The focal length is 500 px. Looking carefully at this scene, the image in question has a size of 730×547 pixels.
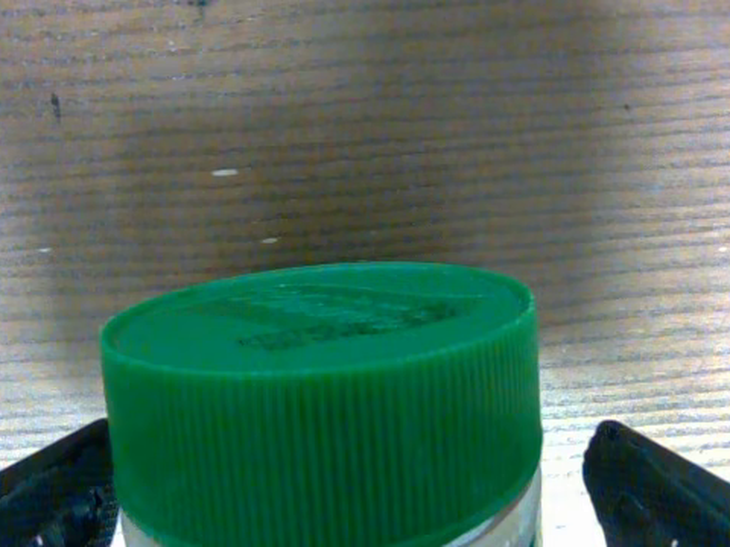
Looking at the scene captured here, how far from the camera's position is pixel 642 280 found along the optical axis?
0.385 ft

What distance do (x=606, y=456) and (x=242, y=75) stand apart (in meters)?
0.104

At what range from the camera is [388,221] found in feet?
0.364

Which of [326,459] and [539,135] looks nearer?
[326,459]

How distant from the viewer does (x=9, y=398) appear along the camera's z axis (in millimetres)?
113

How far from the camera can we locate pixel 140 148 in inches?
4.13

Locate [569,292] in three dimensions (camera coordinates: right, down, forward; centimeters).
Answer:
(4.8, 0.4, 11.7)

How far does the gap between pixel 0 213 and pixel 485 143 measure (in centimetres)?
10.8

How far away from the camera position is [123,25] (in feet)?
0.330

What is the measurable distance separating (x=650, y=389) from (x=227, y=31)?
12.8 cm

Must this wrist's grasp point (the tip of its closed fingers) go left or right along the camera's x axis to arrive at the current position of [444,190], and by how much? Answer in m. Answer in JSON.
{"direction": "right", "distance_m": 0.021}

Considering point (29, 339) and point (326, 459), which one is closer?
point (326, 459)

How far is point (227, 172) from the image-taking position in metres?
0.107

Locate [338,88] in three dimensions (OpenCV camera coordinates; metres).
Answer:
(-0.006, -0.039, 0.105)

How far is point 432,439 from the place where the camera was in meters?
0.064

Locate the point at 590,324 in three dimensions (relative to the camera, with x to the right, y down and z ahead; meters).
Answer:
(0.054, 0.012, 0.118)

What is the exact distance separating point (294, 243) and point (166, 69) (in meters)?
0.045

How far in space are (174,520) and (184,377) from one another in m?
0.020

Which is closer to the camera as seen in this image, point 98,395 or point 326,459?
point 326,459

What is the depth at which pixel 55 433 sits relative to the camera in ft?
0.379

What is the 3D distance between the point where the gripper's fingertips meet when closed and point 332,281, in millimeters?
33

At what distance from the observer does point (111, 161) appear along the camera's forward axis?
105 mm

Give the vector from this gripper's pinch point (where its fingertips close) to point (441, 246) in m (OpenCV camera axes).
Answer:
(0.021, -0.040, 0.018)

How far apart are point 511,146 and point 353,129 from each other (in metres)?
0.035

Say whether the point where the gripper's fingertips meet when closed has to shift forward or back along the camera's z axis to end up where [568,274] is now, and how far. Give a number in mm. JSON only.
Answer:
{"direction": "forward", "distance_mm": 21}
